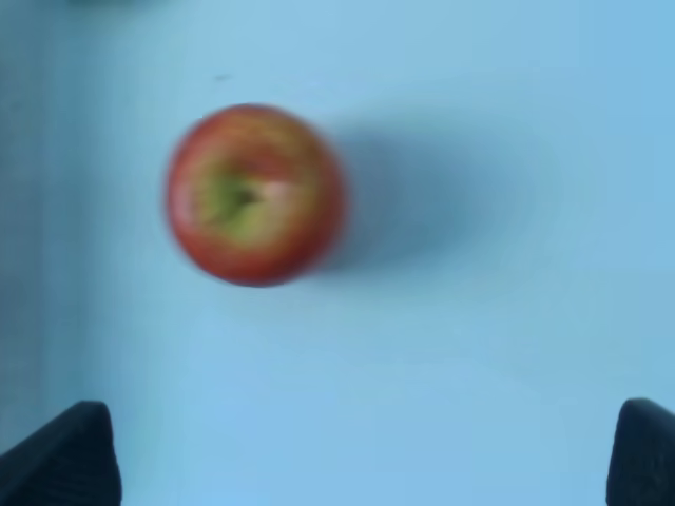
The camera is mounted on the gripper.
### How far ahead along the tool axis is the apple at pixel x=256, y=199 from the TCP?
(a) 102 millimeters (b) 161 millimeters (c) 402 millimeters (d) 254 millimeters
b

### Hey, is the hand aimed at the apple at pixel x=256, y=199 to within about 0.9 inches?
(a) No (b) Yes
a

